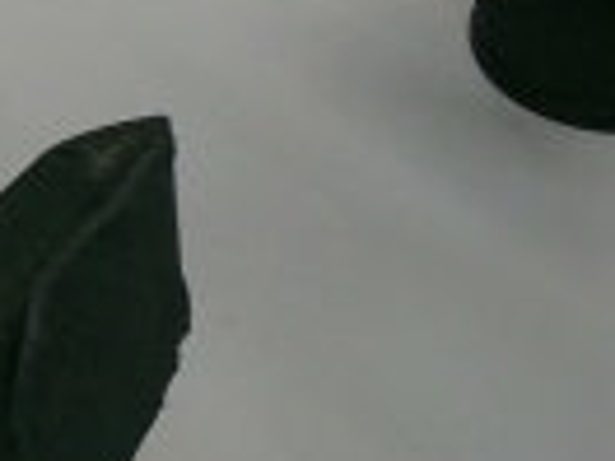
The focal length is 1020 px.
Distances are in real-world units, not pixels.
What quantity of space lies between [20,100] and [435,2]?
0.409ft

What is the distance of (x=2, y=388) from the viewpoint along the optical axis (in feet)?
0.228

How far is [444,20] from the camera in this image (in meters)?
0.303

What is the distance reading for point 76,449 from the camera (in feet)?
0.259

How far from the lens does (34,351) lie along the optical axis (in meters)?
0.072

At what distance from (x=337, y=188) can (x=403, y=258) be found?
0.029m

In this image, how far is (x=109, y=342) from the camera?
83 mm

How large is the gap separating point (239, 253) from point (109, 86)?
0.076 metres

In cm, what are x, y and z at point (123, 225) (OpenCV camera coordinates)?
(-1.4, -0.1, 8.4)

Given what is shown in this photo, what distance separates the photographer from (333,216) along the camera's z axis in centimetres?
25.8

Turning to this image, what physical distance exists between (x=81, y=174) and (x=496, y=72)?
0.208m

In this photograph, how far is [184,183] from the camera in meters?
0.270

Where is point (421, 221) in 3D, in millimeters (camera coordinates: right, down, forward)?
(29, -3, 255)

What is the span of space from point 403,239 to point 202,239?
4.9 cm

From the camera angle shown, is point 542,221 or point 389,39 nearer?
point 542,221

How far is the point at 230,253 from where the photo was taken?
0.253 m

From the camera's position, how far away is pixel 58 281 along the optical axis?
0.074m

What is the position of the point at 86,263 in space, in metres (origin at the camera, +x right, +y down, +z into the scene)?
(-0.016, 0.002, 0.078)

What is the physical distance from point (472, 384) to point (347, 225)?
0.054 meters
